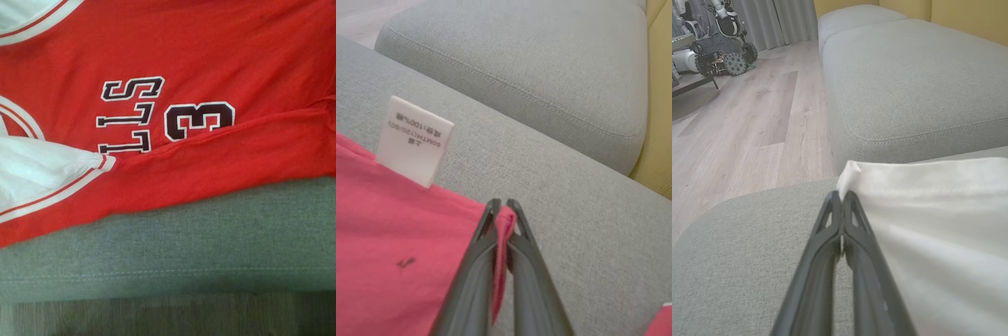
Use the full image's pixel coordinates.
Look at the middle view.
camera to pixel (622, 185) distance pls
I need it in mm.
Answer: 260 mm
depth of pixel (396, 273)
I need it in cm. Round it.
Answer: 14 cm
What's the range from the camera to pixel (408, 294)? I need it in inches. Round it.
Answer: 5 in
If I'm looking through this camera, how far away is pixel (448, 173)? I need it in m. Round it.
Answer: 0.20 m
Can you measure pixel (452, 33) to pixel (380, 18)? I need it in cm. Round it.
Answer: 96 cm
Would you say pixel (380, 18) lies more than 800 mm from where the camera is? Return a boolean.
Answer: True
